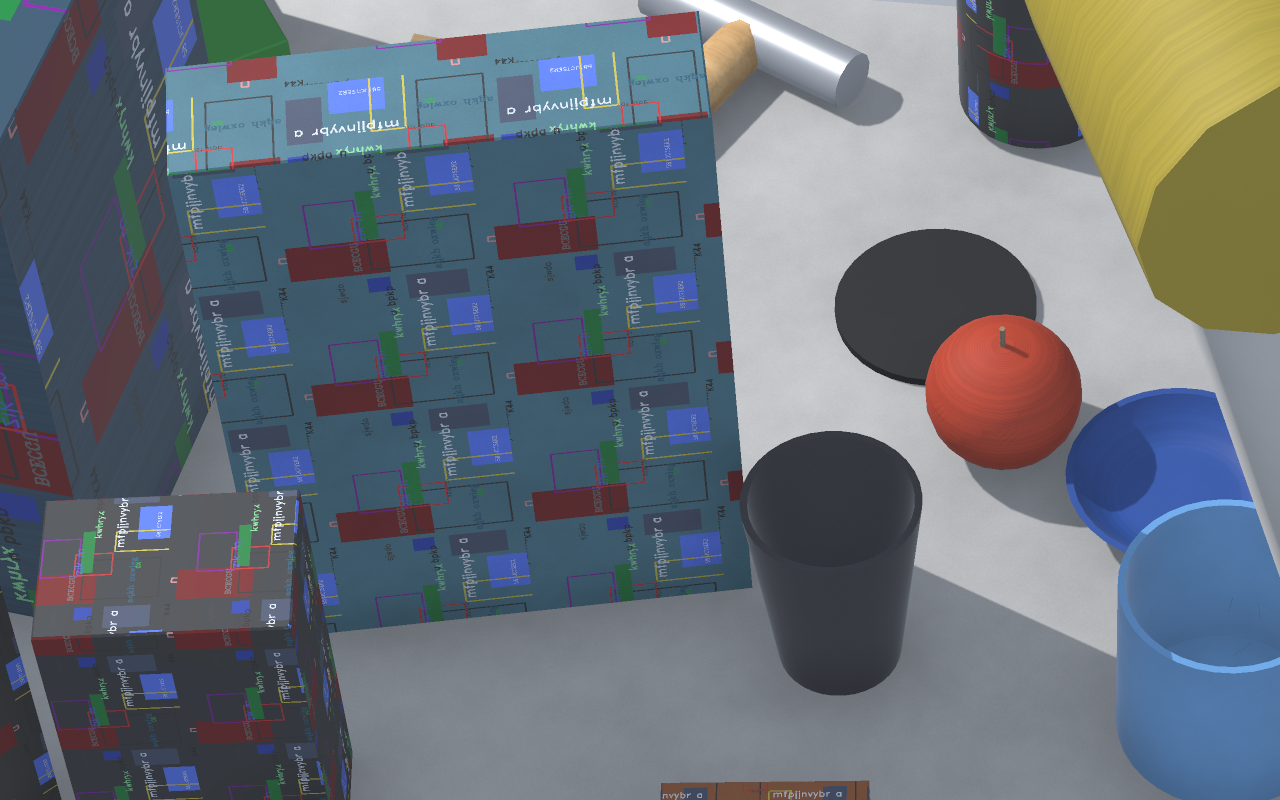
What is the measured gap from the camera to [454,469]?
1834mm

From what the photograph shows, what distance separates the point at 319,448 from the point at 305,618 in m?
0.10

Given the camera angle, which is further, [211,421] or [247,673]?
[211,421]

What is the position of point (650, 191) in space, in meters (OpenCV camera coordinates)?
(0.004, -0.077, 1.721)

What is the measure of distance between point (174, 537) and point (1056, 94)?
49.7 centimetres

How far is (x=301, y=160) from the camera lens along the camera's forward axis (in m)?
1.69

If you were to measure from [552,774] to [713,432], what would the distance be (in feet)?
0.50

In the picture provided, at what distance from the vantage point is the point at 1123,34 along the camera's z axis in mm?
1259

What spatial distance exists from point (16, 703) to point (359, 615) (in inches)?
6.52

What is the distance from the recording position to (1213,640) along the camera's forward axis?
6.128 ft

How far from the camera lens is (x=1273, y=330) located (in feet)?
4.24

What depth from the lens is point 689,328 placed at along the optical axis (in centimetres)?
178.1

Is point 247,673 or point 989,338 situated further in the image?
point 989,338

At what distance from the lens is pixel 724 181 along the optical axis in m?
2.06

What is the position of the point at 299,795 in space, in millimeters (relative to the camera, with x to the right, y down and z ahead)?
(-131, 152, 1776)

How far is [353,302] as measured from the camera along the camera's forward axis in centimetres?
175.5

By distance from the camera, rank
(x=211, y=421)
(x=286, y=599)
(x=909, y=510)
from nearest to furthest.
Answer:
(x=286, y=599), (x=909, y=510), (x=211, y=421)
